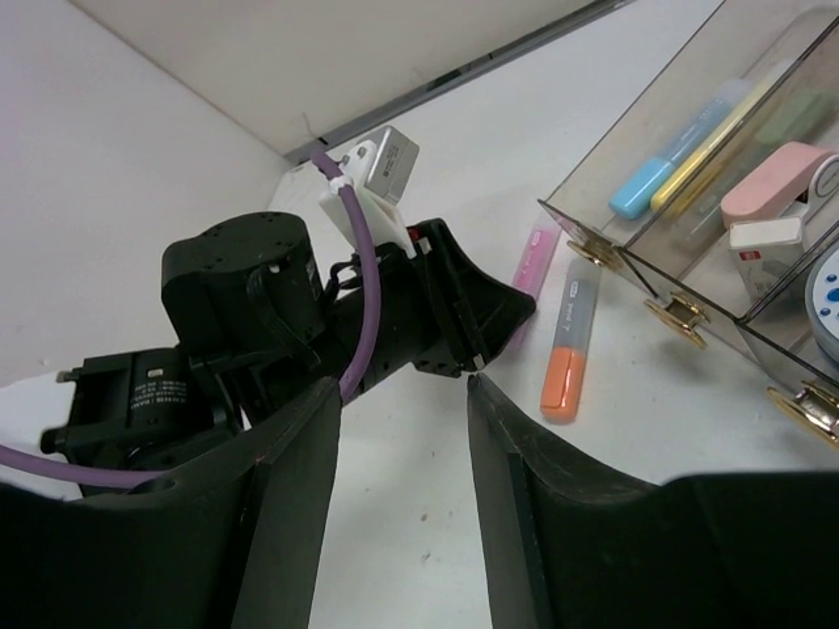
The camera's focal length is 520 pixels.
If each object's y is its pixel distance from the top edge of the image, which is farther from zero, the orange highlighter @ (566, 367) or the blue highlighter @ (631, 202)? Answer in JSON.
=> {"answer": "the orange highlighter"}
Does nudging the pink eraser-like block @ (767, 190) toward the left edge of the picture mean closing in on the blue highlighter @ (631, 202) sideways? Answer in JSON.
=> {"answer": "yes"}
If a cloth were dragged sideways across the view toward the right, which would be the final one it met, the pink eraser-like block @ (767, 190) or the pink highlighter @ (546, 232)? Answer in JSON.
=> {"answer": "the pink eraser-like block"}
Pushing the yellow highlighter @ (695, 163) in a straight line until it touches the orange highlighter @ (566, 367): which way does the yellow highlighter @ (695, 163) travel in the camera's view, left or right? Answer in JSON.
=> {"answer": "left"}
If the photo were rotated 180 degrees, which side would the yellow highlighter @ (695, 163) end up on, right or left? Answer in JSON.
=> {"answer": "left"}
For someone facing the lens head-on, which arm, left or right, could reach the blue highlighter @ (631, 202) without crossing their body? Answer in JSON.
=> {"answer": "left"}
